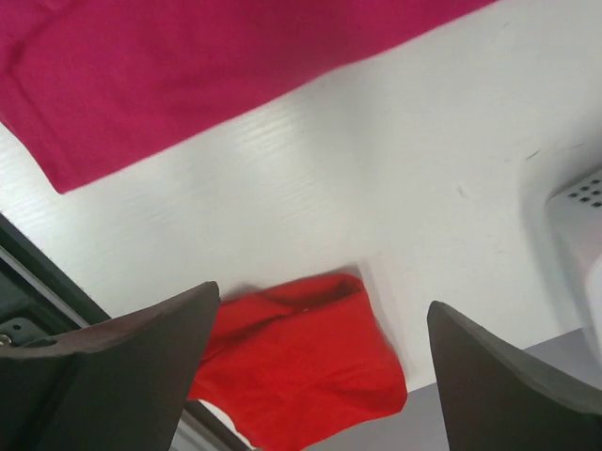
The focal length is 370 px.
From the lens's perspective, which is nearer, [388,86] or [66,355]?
[66,355]

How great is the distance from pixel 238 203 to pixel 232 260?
61 millimetres

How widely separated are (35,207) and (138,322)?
0.767ft

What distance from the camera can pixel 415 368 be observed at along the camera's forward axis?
1.694 feet

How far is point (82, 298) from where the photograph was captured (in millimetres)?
321

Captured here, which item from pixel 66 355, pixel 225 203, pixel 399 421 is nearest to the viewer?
pixel 66 355

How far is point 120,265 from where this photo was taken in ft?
1.017

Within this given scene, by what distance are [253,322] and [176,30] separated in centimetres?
25.0

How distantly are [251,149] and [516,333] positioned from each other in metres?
0.467

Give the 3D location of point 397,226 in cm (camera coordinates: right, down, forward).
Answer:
(9.1, -0.3, 35.0)

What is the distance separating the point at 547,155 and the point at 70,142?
0.397 metres

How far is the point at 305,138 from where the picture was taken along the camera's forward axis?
10.92 inches

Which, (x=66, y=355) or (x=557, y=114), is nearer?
(x=66, y=355)

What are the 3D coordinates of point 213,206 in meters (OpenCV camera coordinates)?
(-0.072, -0.020, 0.295)

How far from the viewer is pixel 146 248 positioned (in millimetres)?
306

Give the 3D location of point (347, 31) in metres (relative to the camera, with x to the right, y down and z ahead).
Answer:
(0.029, -0.128, 0.234)

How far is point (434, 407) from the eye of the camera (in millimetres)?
488

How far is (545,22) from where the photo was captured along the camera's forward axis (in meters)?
0.265

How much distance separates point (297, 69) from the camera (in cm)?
24.2

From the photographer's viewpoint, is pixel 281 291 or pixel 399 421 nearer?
pixel 281 291

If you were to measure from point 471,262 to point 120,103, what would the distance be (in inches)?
14.58

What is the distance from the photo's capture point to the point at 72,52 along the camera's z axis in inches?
8.32

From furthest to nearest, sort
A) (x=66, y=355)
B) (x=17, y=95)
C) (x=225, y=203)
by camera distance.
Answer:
(x=225, y=203)
(x=17, y=95)
(x=66, y=355)
